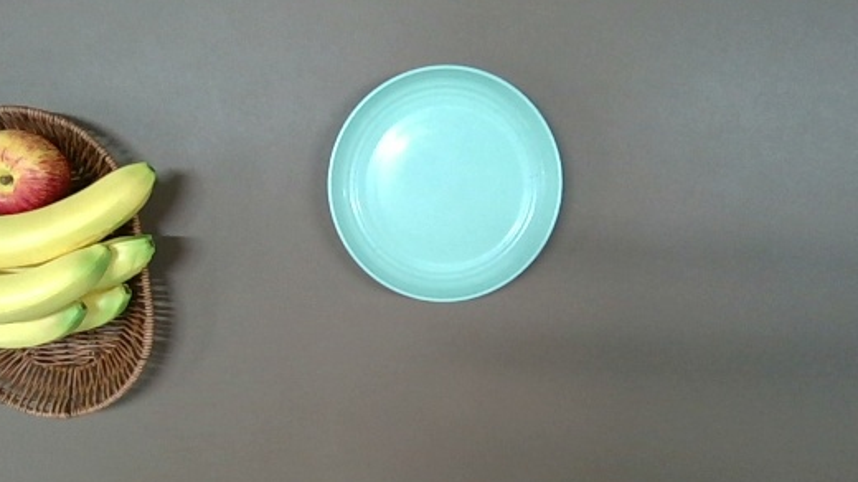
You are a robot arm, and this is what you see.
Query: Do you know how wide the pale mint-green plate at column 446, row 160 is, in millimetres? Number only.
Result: 197
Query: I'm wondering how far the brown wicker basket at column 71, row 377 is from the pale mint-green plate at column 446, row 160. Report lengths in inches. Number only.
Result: 16.0
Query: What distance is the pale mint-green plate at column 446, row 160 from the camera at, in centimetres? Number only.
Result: 55.7
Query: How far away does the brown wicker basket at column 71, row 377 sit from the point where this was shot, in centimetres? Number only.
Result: 60.6
